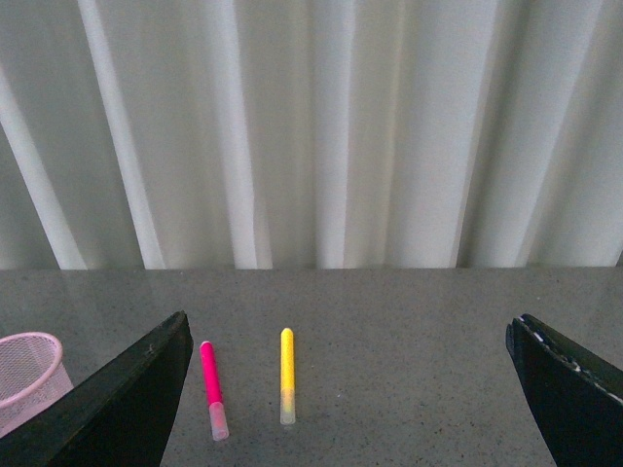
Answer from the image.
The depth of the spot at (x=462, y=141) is five hundred fifty-four millimetres.
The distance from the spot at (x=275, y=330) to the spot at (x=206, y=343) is ninety-three millimetres.
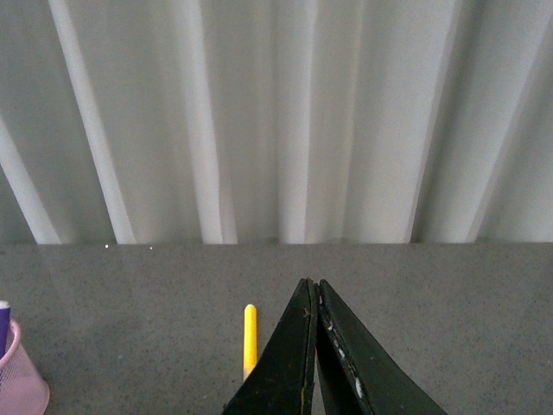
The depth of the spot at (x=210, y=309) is four hundred seventy-seven millimetres.
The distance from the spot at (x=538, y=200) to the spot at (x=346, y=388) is six hundred seventy-nine millimetres.
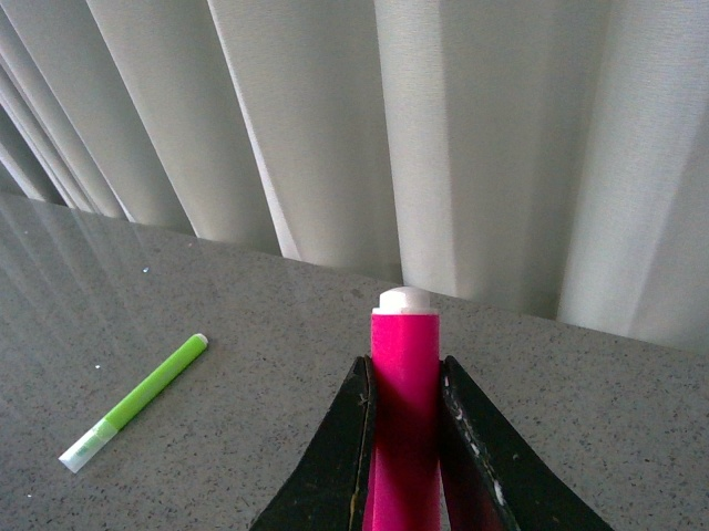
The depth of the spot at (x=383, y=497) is eighty-nine millimetres.
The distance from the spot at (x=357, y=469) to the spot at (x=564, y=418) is two hundred sixty-five millimetres.
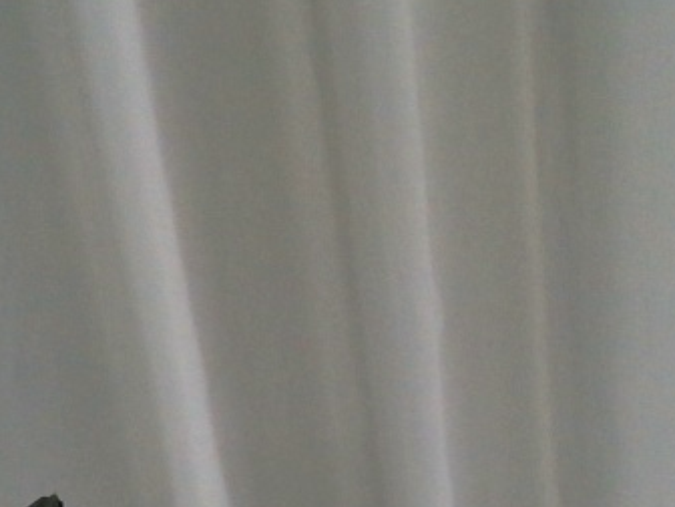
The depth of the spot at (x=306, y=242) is five hundred nine millimetres.
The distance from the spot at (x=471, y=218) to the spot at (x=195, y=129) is one hundred sixty-four millimetres.
